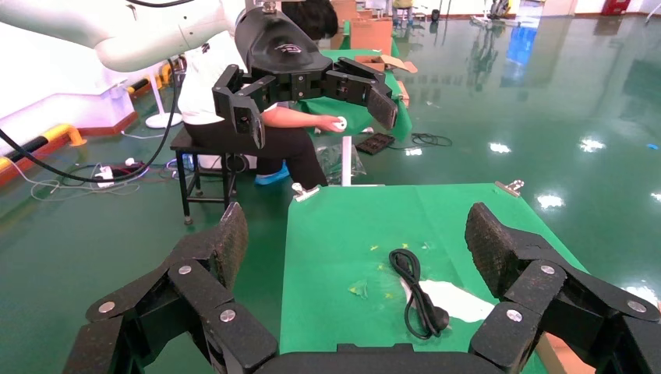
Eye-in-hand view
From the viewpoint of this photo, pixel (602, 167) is 2.3 meters away.
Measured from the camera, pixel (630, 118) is 2.9 meters away.
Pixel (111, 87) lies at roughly 2.7 meters from the camera.
